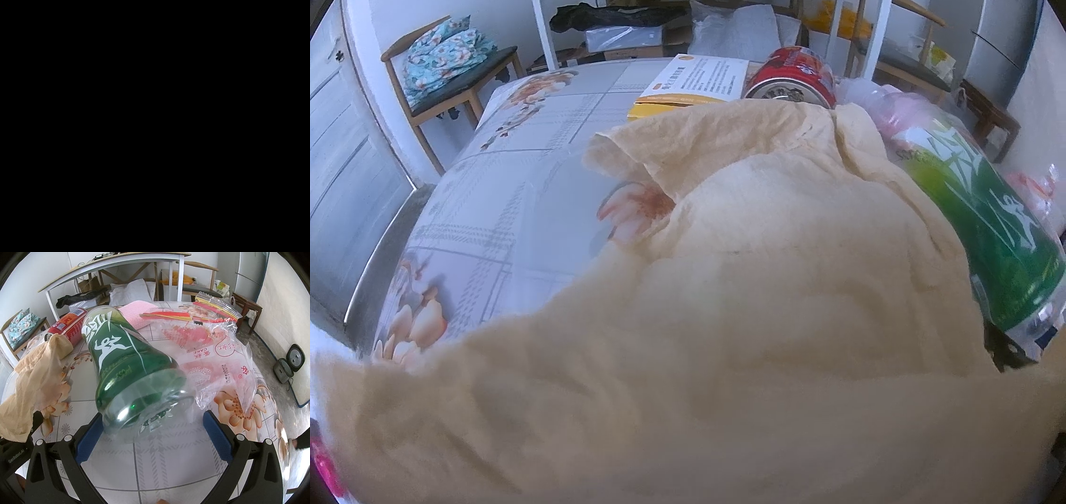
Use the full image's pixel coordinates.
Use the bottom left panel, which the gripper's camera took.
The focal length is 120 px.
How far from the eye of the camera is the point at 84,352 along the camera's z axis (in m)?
0.18

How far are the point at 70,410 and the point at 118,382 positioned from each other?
105 millimetres

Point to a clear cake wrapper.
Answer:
[216,356]

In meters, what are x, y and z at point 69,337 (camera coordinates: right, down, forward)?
(-0.153, -0.077, 0.165)

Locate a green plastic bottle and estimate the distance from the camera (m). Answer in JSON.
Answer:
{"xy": [126, 360], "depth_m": 0.068}

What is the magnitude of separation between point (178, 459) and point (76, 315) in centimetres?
28.0

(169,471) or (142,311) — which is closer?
(169,471)

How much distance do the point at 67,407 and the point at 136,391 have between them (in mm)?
120

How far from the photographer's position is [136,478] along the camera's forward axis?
80mm

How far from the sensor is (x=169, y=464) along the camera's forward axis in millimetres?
89

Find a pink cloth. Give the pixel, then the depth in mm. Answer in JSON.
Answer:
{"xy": [135, 314], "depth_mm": 204}

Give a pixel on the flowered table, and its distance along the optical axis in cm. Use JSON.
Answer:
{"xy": [170, 468], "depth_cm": 8.6}

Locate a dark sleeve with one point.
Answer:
(302, 442)

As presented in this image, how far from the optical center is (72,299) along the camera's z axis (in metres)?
0.70

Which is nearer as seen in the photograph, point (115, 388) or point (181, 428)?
point (115, 388)

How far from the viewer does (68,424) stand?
0.11m

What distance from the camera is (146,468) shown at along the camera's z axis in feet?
0.28

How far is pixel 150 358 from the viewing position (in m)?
0.07

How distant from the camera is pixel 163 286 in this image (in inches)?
47.87

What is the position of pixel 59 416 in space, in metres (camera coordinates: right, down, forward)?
(-0.122, 0.046, 0.111)

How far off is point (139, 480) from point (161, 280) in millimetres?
1935

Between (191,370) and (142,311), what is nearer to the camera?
(191,370)

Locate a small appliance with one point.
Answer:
[290, 366]
